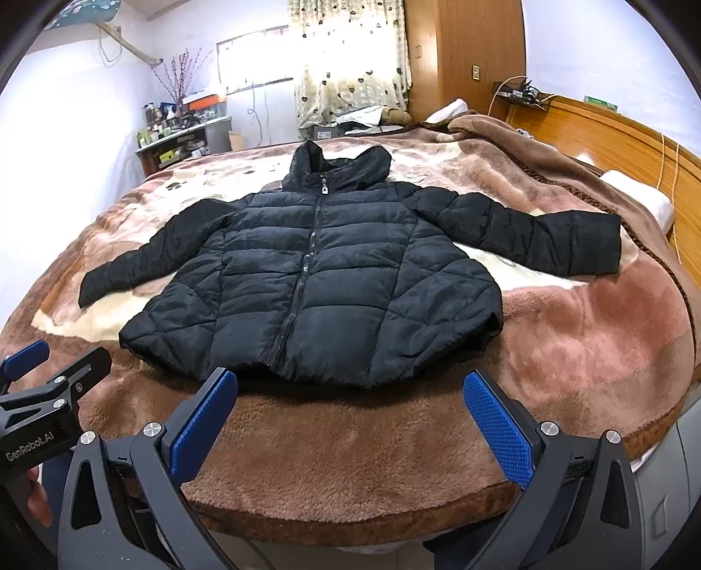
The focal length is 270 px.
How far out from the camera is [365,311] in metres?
0.310

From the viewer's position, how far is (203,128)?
1.482 meters

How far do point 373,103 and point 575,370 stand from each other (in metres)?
2.204

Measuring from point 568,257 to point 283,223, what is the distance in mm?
556

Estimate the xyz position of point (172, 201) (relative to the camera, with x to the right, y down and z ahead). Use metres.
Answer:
(-0.642, -0.337, 0.792)

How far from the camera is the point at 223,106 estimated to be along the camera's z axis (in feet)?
5.400

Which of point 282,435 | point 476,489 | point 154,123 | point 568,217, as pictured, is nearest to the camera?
point 476,489

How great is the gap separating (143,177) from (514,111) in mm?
2653

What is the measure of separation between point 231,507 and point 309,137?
216.6 centimetres

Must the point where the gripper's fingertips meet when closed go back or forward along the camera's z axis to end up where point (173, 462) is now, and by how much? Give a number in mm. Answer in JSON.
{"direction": "back", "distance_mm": 73}

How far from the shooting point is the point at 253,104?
1.705m

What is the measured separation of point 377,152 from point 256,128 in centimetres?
179.0

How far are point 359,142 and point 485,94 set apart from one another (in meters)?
0.793

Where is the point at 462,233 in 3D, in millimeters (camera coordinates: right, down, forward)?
(208, -112, 456)

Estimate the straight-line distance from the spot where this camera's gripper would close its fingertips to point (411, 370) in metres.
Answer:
0.122

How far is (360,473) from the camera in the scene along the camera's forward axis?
0.198 metres

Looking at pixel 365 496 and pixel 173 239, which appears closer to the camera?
pixel 365 496

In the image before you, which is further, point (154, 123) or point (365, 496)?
point (154, 123)

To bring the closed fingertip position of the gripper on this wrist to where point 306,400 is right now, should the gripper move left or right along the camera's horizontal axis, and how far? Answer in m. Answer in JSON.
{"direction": "left", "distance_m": 0.044}

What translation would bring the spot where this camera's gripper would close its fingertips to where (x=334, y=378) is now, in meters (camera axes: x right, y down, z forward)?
(-0.015, 0.041, 0.114)

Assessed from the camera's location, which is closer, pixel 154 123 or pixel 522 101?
pixel 522 101

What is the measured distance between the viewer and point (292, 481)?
0.636 feet

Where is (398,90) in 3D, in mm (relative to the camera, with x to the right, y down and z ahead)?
(379, -1531, 1594)

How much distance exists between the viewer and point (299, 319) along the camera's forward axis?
30.9 cm

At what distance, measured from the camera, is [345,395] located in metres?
0.259

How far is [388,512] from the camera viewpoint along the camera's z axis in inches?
6.68

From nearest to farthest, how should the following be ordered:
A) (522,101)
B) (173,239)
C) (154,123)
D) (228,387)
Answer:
(228,387), (173,239), (522,101), (154,123)
